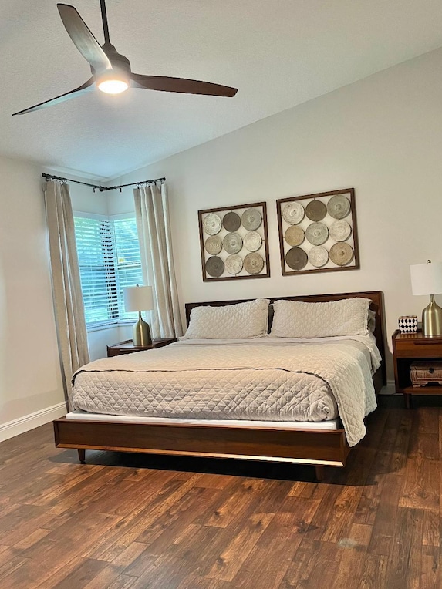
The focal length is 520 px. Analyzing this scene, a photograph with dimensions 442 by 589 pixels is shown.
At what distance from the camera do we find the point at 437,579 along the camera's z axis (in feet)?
6.34

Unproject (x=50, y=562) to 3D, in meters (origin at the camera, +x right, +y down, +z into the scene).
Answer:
(-0.77, 1.20, 2.34)

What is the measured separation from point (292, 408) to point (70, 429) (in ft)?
5.41

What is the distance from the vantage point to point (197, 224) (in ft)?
18.6

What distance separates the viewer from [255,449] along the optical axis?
3102mm

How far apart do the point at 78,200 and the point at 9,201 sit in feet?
3.53

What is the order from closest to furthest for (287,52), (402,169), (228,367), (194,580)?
(194,580), (228,367), (287,52), (402,169)

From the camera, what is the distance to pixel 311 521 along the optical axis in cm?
250

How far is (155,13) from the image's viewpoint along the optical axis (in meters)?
3.13

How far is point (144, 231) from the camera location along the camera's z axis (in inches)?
227

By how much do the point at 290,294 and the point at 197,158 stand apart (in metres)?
1.77

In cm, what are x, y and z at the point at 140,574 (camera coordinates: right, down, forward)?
(-33, 117, 217)

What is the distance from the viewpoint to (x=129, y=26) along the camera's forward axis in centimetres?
322

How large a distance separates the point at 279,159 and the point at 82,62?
2331 mm

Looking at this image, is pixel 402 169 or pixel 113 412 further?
pixel 402 169

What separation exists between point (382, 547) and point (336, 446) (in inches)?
28.6

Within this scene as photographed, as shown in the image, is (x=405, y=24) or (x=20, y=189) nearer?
(x=405, y=24)

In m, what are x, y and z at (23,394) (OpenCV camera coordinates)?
(-1.79, 0.91, 4.76)

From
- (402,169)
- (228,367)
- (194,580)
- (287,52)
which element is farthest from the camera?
(402,169)

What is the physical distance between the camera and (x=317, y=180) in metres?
5.09

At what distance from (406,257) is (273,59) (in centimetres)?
208

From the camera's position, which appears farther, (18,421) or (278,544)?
(18,421)

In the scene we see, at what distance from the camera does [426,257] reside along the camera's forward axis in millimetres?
4681
